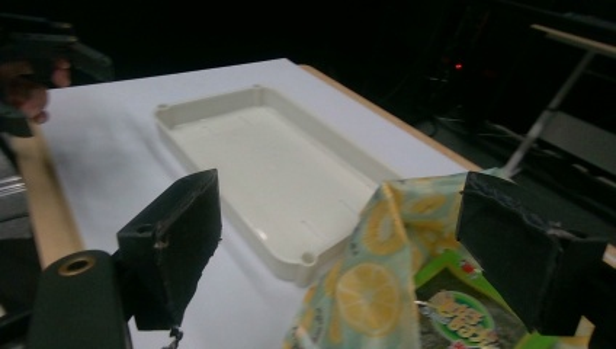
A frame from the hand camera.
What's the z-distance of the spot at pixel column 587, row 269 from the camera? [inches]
2.5 in
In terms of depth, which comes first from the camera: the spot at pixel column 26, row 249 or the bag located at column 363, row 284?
The bag located at column 363, row 284
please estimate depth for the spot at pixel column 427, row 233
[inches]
12.8 in
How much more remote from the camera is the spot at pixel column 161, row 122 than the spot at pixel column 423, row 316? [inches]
5.5 in
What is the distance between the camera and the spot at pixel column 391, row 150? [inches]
20.3 in
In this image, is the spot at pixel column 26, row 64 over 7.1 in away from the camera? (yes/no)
Yes
